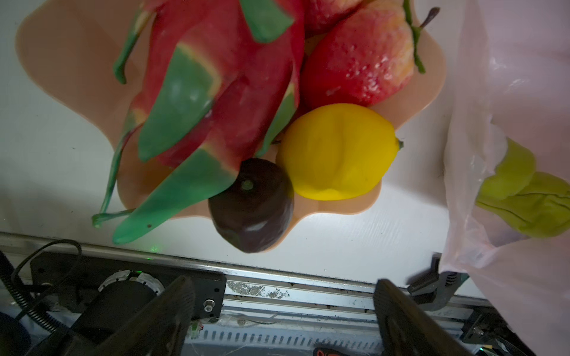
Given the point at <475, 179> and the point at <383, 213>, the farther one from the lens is the point at <383, 213>.
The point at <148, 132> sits 10 centimetres from the camera.
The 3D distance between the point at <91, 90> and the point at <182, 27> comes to 9 centimetres.
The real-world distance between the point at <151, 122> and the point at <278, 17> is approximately 7 centimetres.
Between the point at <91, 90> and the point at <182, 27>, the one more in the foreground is the point at <182, 27>.
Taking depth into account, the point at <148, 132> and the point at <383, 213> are 25 centimetres apart.
